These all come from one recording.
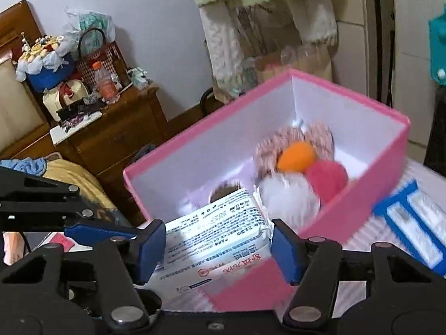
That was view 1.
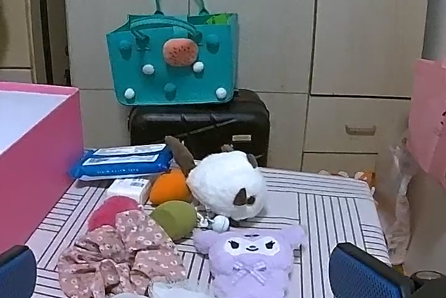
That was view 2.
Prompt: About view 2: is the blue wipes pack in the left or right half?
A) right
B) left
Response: B

